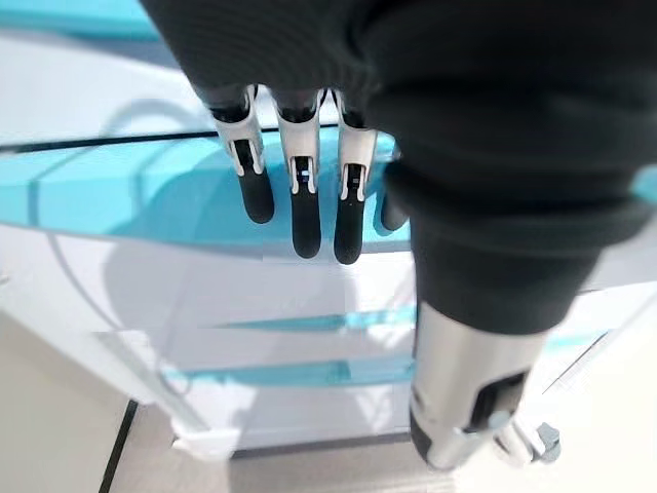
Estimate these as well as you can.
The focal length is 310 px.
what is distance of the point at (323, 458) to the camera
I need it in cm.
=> About 57.8 centimeters
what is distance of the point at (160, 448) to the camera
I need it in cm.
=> About 58.8 centimeters
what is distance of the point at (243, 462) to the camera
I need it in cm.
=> About 57.1 centimeters
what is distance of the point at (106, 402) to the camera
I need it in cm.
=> About 59.6 centimeters
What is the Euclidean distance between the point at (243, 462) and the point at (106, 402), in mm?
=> About 281 millimeters
